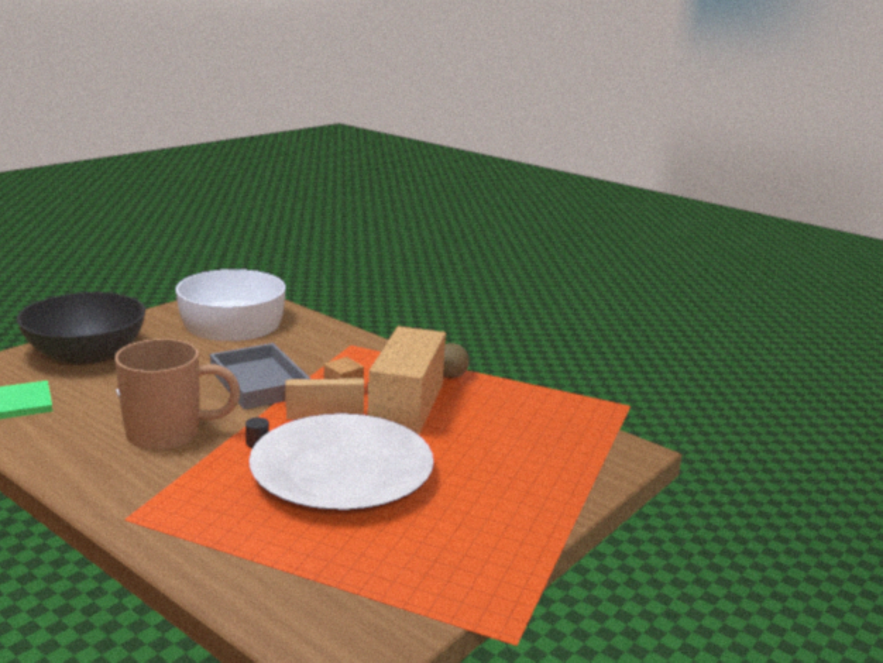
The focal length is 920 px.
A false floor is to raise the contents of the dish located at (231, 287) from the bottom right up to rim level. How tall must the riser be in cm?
4.4

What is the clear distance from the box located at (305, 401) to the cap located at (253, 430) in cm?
4.5

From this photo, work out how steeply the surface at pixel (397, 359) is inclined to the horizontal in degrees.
0

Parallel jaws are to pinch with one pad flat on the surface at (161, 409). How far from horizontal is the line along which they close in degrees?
2

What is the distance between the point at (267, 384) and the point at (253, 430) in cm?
14.4

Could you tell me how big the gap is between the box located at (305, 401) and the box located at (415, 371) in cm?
1.0

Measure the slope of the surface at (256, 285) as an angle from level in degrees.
84

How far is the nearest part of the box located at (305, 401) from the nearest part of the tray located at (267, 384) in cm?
3.0

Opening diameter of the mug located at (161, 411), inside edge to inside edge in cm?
7.7

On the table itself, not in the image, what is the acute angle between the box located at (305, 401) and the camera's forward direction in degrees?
80

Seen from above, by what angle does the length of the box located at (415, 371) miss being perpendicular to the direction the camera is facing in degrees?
79

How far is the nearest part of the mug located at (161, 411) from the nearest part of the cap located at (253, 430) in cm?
2.0

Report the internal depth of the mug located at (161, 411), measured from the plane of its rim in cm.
8.4

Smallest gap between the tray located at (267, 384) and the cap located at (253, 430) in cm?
6.5

